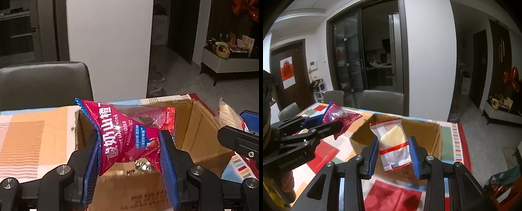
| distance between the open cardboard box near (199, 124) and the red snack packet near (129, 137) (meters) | 0.3 |
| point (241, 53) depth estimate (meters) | 2.0 |
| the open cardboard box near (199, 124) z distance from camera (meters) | 0.4 |
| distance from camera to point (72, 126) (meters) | 0.5 |
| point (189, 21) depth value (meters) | 2.5 |
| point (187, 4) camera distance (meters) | 2.5 |
